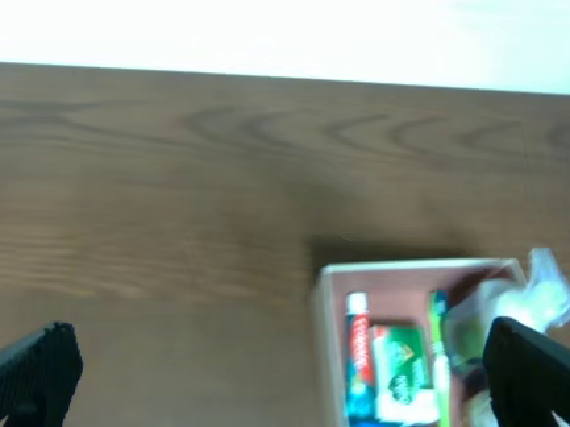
1. Left or right: which way must the jaws travel to line up with the bottle at (541, 303)?
right
2. Distance from the end of the fingers to the green toothbrush at (440, 295), please. In centimetres, please. No need to be exact.
44
3. What distance along the pointing axis separates the jaws from the bottle at (541, 303)? In centimetres, please. No need to be exact.
18
